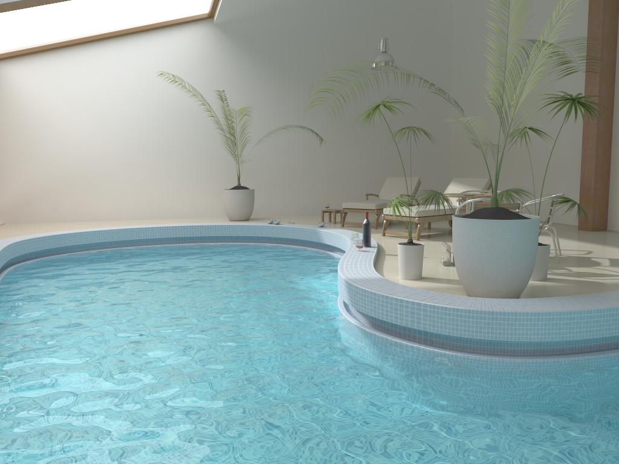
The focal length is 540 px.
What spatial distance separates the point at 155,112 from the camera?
37.2 feet

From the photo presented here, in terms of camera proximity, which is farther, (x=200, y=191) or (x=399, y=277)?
(x=200, y=191)

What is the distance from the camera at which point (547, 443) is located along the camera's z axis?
98.6 inches

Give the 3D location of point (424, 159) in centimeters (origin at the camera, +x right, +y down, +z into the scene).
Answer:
(281, -176, 1309)

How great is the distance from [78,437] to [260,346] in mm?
1534

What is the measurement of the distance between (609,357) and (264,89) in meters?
9.67

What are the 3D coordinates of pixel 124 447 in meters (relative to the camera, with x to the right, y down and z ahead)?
(-0.86, 1.01, 2.51)

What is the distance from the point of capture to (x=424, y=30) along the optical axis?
1271 centimetres

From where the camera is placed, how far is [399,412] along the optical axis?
9.31 ft

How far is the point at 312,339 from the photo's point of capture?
4.07 m

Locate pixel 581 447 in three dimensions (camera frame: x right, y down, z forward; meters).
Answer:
(1.25, 0.99, 2.46)

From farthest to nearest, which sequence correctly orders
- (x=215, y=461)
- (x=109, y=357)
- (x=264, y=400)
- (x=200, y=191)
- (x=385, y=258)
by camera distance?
(x=200, y=191)
(x=385, y=258)
(x=109, y=357)
(x=264, y=400)
(x=215, y=461)

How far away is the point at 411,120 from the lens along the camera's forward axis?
12.9m

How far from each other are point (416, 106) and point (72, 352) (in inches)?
422

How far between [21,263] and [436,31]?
1026cm

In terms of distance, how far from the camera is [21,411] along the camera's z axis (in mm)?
2905

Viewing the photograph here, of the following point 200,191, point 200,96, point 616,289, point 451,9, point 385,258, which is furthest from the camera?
point 451,9

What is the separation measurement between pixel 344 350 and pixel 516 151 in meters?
8.33

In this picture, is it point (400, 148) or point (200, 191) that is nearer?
point (200, 191)

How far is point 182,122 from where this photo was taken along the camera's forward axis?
11508mm

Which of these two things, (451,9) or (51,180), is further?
(451,9)

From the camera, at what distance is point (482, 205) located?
17.8 ft

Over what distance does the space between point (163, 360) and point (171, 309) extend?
1.38m
